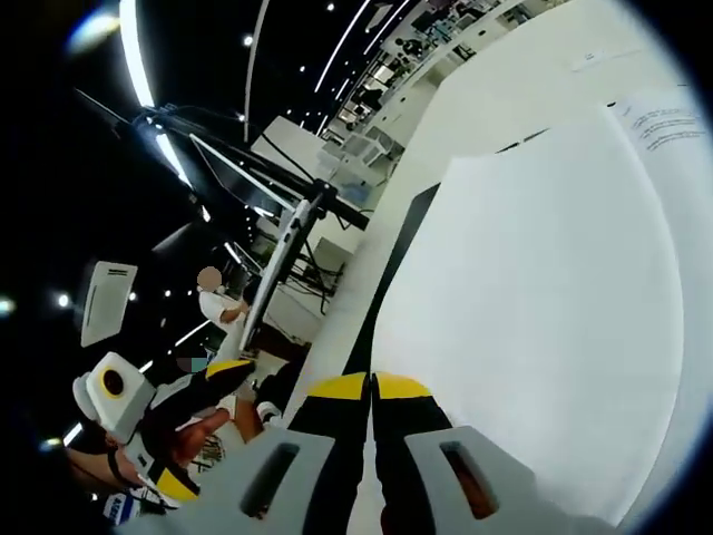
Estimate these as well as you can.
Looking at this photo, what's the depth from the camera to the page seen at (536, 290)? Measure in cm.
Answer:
approx. 10.8 cm
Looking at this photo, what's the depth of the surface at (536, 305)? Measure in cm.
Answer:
approx. 10.3 cm
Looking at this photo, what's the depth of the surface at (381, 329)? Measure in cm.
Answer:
approx. 23.2 cm
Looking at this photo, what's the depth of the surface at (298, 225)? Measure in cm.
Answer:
approx. 33.5 cm
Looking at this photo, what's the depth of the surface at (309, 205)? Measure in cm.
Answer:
approx. 36.5 cm
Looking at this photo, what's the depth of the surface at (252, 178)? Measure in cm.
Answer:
approx. 29.9 cm
